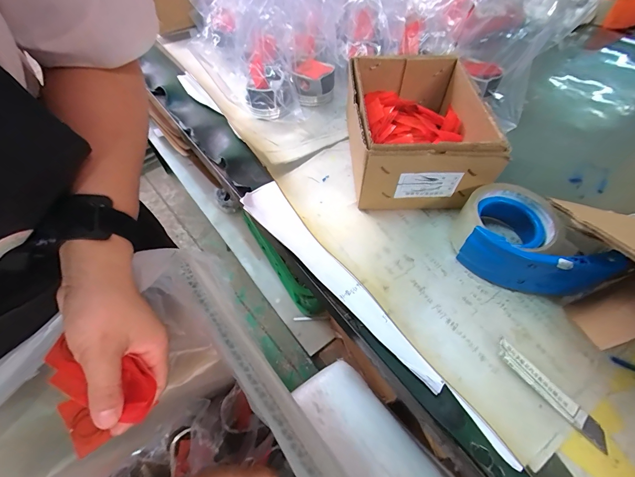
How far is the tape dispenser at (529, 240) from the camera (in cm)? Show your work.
Edges: (471, 194), (599, 284)
Real size ~ 16.6 cm
Size in pixels = sqrt((599 - 471)**2 + (284 - 194)**2) = 156 px
Focal length ~ 310 px
Distance = focal length * real size / size in pixels = 310 * 16.6 / 156 = 33.0 cm
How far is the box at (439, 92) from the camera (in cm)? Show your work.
Edges: (348, 140), (507, 140)
Real size ~ 20.9 cm
Size in pixels = 507 - 348 = 159 px
Distance = focal length * real size / size in pixels = 310 * 20.9 / 159 = 40.7 cm
